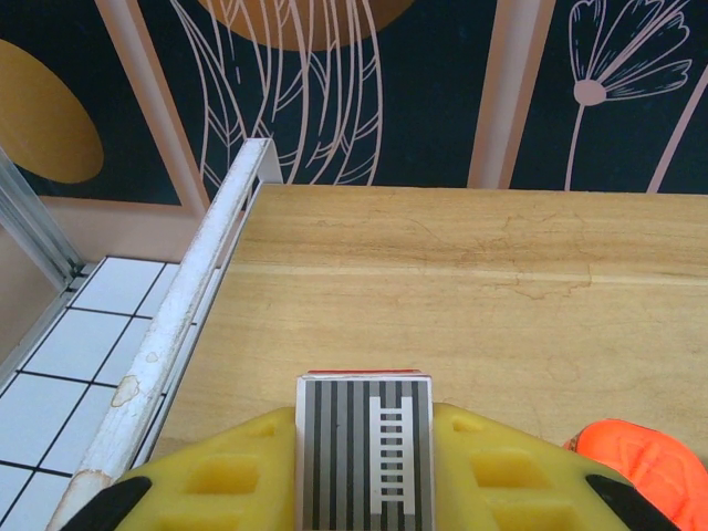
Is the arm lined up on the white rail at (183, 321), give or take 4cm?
no
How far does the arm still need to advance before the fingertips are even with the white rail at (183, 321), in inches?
approximately 1.5in
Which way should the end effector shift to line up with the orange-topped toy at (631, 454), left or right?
right
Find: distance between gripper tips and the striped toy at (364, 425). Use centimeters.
approximately 1.5cm
